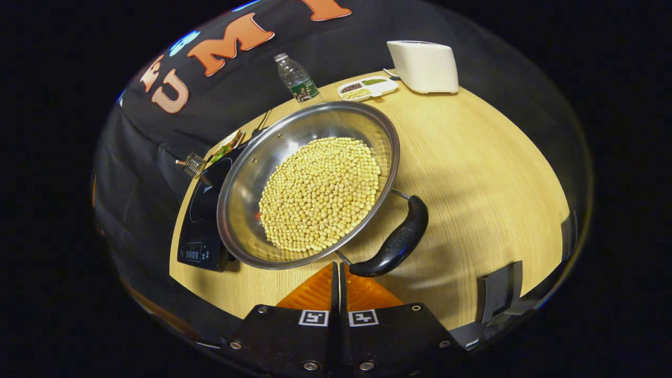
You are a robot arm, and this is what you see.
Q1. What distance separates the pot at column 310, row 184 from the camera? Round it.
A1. approx. 22 centimeters

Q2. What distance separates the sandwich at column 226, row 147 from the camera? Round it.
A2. approx. 44 centimeters

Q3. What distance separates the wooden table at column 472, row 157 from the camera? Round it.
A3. approx. 16 centimeters

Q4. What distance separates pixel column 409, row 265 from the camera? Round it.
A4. approx. 13 centimeters

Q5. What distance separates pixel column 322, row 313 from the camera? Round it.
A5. approx. 6 centimeters

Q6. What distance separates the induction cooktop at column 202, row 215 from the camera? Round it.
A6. approx. 25 centimeters

